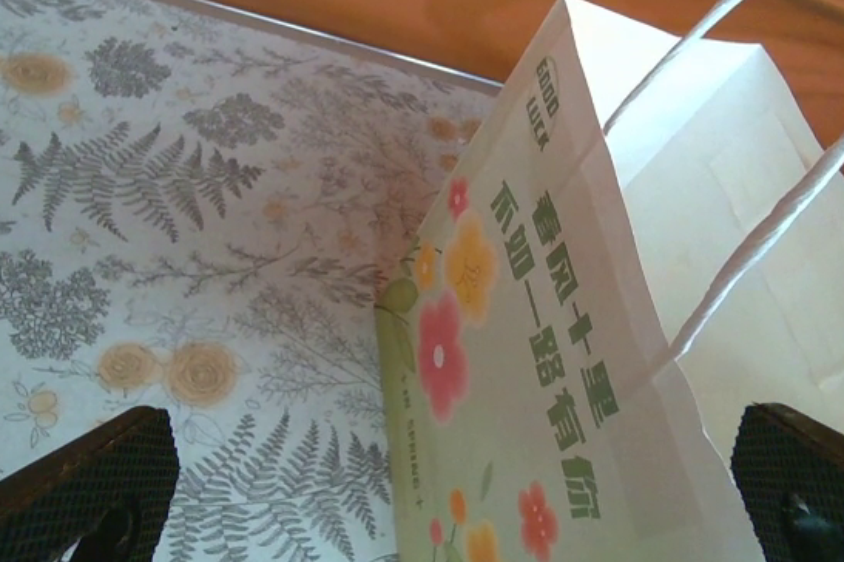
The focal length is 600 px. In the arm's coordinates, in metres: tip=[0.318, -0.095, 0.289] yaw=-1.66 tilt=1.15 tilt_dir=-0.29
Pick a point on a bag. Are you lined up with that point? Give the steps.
Bag: pixel (599, 368)
Going straight down, the gripper lands: below the picture
Error right in the picture ≈ 0.074 m
Error up in the picture ≈ 0.047 m
Picture right, in the arm's axes = (cos(yaw), sin(yaw)) = (cos(-1.66), sin(-1.66)) = (-0.089, -0.996)
Picture up, in the arm's axes = (-sin(yaw), cos(yaw)) = (0.996, -0.089)
Move = error right × picture right + error up × picture up = 0.074 × (-0.089, -0.996) + 0.047 × (0.996, -0.089) = (0.040, -0.078) m
New position = tip + move = (0.318, -0.095) + (0.040, -0.078) = (0.358, -0.173) m
Length of the move = √(0.040² + (-0.078)²) = 0.088 m
Lined up (within 0.02 m)? 0.088 ≥ 0.02, so no
